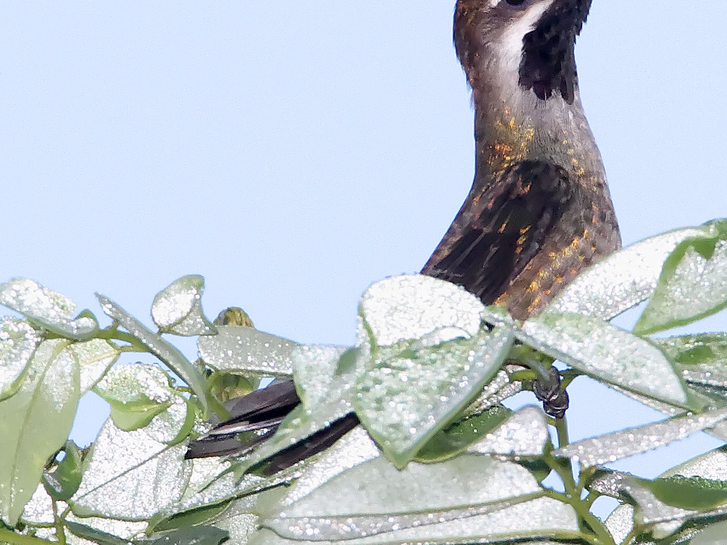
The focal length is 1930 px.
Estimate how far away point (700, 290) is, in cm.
30.2
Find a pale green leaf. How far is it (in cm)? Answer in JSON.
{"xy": [429, 535], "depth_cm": 30.9}
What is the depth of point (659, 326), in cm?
30.3
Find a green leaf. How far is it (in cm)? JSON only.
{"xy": [402, 496], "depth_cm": 30.5}
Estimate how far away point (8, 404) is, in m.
0.321
